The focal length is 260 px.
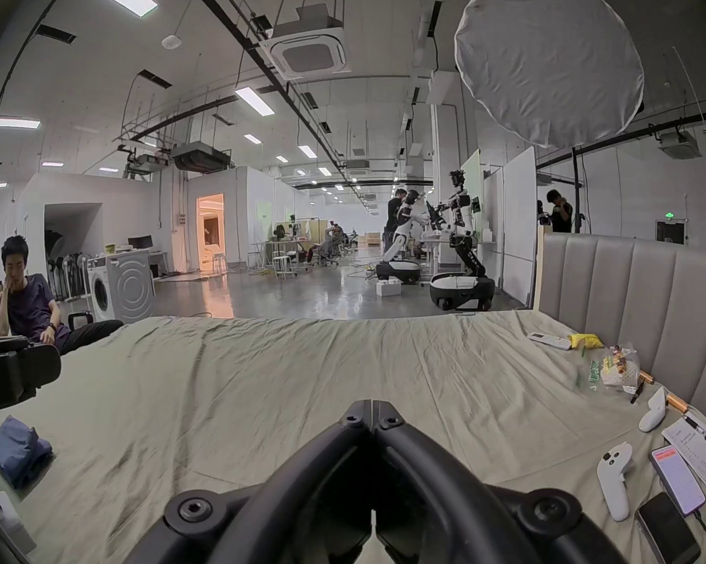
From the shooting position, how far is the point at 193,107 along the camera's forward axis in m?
4.598

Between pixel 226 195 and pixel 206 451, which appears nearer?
pixel 206 451

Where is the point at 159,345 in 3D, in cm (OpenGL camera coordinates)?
(-71.6, -21.9, -76.1)

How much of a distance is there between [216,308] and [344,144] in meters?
6.441

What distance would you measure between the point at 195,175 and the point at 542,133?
858.7 centimetres

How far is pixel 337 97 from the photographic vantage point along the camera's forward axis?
19.119ft

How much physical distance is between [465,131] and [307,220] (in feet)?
15.690

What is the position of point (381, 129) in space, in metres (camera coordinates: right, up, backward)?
(0.791, 4.613, -6.929)

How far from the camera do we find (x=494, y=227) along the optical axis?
3361 millimetres

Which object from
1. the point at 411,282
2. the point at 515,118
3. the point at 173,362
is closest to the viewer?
the point at 173,362

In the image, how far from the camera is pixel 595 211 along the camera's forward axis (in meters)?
5.076

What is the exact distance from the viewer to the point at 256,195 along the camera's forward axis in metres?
6.956

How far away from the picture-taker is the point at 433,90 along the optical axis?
3.578m

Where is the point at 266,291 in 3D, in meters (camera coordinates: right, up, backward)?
(-1.447, -0.157, -4.165)

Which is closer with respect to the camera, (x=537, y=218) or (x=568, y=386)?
(x=568, y=386)

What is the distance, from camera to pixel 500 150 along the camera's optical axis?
18.918 feet

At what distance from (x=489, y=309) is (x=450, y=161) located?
13.994ft

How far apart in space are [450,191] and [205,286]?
18.818ft

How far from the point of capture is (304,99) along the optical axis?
19.337 ft

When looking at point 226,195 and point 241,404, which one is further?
point 226,195

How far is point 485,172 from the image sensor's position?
144.12 inches

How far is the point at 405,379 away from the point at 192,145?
7367 millimetres

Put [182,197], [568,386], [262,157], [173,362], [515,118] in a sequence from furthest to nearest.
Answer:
[262,157] > [182,197] > [515,118] > [173,362] > [568,386]
